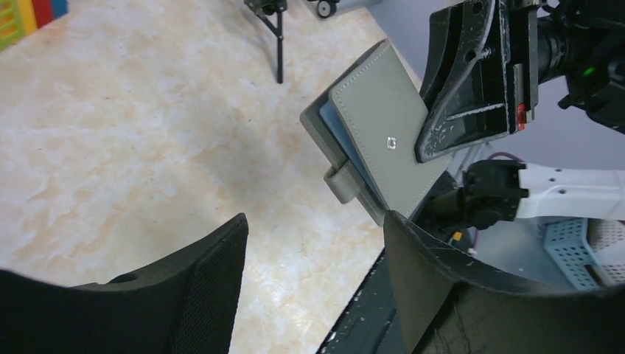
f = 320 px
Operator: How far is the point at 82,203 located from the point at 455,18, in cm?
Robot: Just about 35.6 centimeters.
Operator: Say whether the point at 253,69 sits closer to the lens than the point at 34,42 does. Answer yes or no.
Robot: no
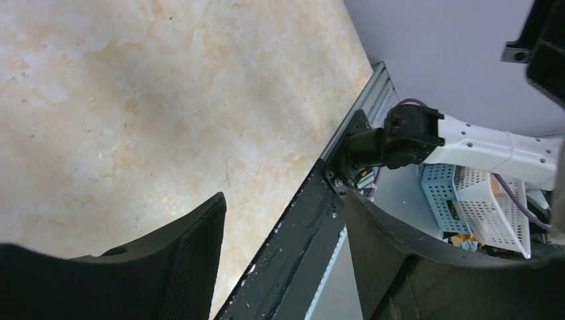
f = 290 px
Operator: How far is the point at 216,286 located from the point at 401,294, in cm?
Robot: Just about 26.4 centimeters.
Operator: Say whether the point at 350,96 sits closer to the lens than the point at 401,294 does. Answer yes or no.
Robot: no
